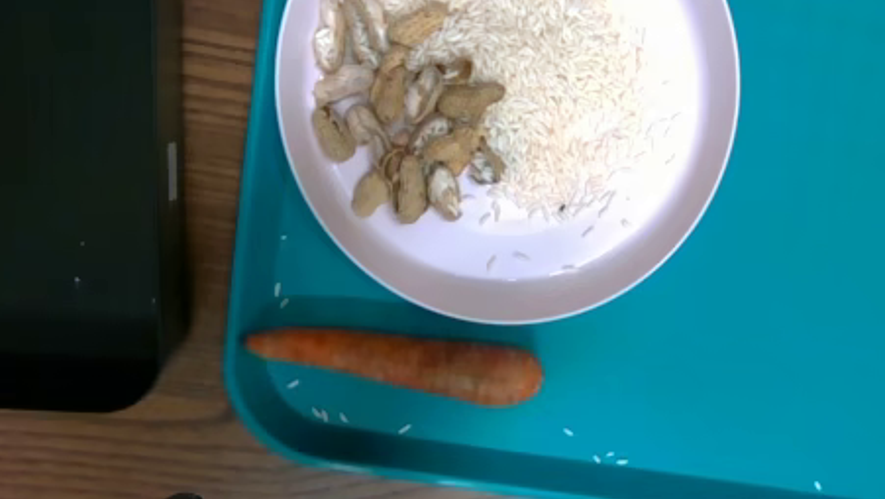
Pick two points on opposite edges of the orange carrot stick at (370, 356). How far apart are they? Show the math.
Real size: about 12.6 cm
Edge pixels: (246, 338), (541, 383)
Size in the image = sqrt((541 - 246)^2 + (383 - 338)^2) = 298 px
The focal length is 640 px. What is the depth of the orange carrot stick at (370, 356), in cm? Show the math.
Distance = focal length * real size / size in the image = 640 * 12.6 / 298 = 27.1 cm
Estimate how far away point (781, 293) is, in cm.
30.7
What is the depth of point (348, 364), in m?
0.268
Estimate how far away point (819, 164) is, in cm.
29.4
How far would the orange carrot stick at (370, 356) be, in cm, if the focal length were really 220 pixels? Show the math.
Distance = focal length * real size / size in the image = 220 * 12.6 / 298 = 9.3 cm
